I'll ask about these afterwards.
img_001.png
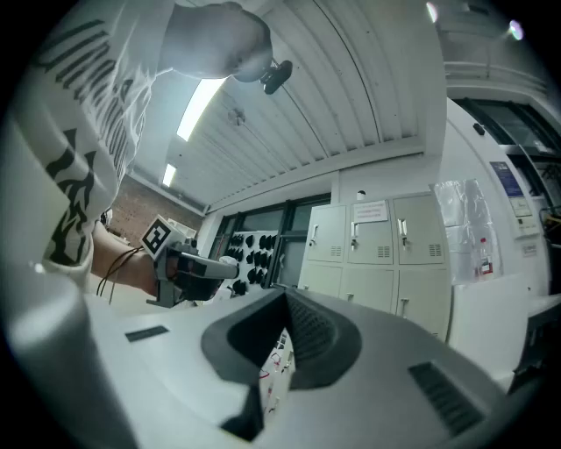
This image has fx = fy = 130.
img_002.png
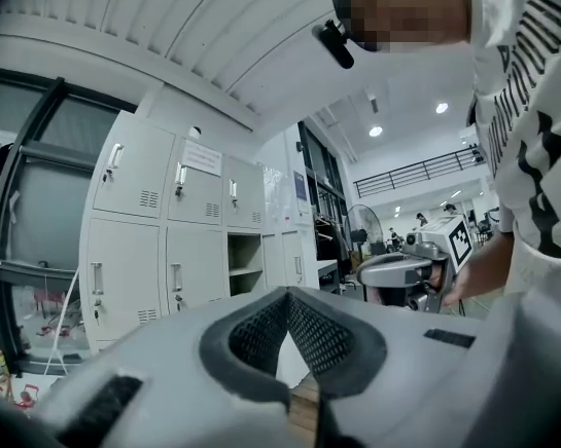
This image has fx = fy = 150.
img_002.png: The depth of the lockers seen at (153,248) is 1.6 feet.
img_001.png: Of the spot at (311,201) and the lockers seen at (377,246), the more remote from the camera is the spot at (311,201).
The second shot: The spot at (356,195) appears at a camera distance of 19.0 feet.
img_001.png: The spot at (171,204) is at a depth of 11.9 feet.
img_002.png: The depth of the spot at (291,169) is 7.5 feet.
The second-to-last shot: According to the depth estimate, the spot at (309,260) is 3.0 feet from the camera.
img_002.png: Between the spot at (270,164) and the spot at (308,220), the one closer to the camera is the spot at (270,164).
